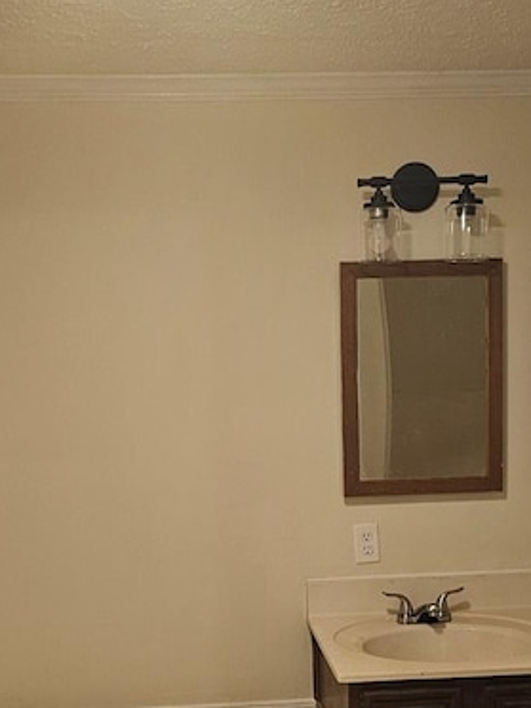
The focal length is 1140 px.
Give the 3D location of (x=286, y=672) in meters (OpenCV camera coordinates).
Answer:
(0.07, 1.02, 3.59)

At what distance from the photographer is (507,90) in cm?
363

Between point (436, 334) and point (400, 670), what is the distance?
1097 millimetres

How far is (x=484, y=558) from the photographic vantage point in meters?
3.66

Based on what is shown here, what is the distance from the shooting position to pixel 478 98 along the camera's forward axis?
363cm

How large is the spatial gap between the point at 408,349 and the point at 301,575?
2.62 ft

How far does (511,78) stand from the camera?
3621 millimetres

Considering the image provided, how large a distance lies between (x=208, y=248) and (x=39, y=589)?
1186 mm

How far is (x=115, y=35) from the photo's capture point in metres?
3.07

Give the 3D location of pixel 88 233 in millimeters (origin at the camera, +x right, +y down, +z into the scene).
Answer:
(-546, -370, 3545)

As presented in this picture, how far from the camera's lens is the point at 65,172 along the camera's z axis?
11.6ft

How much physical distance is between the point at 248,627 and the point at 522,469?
3.35 ft

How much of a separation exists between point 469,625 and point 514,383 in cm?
78

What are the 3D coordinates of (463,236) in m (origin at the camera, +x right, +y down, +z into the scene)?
(0.62, -0.37, 3.62)

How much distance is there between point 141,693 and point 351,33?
2071 millimetres

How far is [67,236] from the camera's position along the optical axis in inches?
139

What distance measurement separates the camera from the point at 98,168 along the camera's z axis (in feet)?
11.6

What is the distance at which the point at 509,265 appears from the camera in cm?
366
